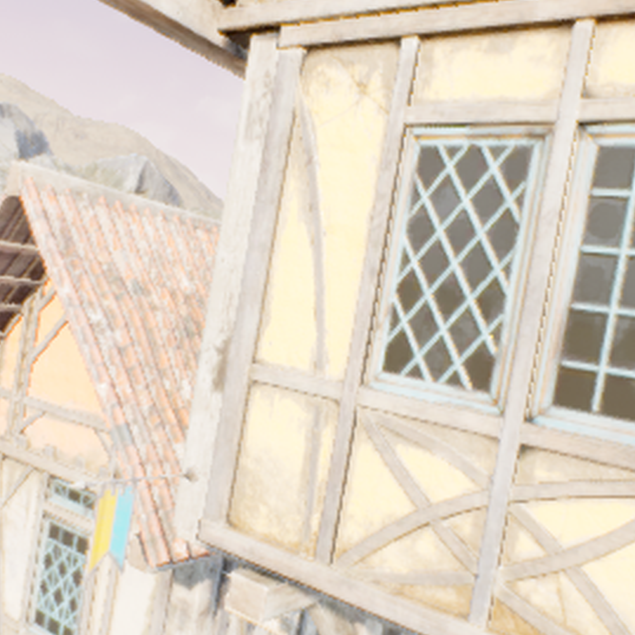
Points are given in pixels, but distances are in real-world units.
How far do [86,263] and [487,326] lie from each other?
467cm

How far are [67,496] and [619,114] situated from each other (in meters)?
6.81

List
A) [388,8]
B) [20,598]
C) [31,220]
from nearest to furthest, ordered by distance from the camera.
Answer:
[388,8] → [31,220] → [20,598]

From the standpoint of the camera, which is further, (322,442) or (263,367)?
(263,367)

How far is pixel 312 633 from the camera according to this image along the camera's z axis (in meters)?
8.54

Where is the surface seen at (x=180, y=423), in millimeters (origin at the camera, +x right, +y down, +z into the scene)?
(-1253, 979, 6820)

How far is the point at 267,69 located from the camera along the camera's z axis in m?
4.47

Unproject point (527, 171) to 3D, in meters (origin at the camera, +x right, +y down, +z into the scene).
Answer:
(0.96, -0.67, 3.53)

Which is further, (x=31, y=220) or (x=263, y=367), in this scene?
(x=31, y=220)

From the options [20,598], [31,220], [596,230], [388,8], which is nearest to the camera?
[596,230]

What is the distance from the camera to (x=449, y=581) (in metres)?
3.51

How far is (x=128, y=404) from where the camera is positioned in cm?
642

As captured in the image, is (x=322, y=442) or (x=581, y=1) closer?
(x=581, y=1)

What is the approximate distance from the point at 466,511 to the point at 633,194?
157 centimetres

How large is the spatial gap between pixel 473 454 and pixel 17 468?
21.8ft

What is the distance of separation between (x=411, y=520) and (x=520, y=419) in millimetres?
740

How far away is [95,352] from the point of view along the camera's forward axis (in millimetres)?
6463

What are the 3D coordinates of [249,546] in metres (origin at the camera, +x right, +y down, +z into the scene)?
(-0.38, 1.27, 4.12)

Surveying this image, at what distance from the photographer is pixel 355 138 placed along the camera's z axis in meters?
4.08

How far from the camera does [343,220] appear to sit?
4.07 metres

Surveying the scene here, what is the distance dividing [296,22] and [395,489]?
8.52 feet

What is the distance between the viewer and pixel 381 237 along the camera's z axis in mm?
3871

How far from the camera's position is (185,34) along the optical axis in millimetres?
4519
